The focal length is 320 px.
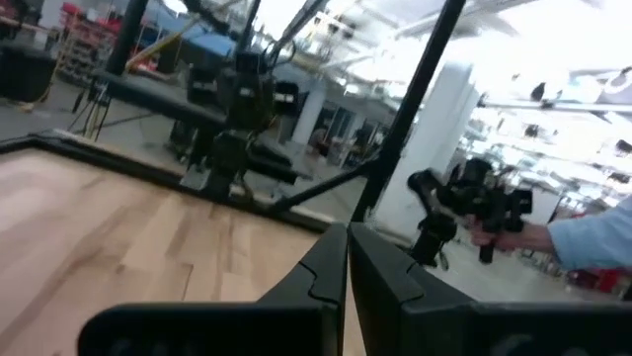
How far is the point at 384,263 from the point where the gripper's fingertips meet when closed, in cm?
3.6

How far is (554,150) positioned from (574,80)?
84.3 centimetres

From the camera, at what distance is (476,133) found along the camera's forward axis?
4.442m

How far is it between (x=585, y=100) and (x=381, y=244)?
15.972 ft

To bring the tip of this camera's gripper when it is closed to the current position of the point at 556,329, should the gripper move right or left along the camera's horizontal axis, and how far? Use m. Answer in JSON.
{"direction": "right", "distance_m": 0.016}

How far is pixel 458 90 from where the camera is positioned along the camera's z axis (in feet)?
11.212

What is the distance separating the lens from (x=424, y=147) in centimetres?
358.0

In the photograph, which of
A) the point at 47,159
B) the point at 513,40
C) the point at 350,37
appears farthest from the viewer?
the point at 350,37

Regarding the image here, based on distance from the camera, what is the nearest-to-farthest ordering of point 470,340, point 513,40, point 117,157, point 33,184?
point 470,340
point 33,184
point 117,157
point 513,40

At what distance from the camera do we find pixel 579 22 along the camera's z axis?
125.85 inches

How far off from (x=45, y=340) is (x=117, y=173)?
0.352 meters

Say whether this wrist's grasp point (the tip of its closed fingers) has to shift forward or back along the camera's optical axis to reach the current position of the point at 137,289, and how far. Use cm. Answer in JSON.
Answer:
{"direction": "forward", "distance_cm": 21.2}

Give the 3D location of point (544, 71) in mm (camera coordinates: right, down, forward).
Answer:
(2795, -1387, 3916)

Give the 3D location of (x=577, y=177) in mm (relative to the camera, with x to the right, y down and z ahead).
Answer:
(3133, -77, 3835)

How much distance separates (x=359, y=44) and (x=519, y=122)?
7.792 feet

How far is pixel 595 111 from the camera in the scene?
364.9 cm

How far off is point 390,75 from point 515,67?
5.084 feet

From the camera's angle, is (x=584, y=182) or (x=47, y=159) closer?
(x=47, y=159)

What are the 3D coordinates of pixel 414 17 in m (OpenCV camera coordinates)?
(1.202, -2.095, 4.000)

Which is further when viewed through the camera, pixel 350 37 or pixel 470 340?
pixel 350 37

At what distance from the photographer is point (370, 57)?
4.455 metres

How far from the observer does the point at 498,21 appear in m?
3.502

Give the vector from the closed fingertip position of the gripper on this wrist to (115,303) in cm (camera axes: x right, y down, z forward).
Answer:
(-20.0, 9.2, 18.6)

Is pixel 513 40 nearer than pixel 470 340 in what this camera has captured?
No

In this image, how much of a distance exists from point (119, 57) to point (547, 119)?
467.5 centimetres

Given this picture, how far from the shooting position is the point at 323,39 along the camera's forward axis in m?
4.473

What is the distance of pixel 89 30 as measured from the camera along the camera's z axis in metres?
3.450
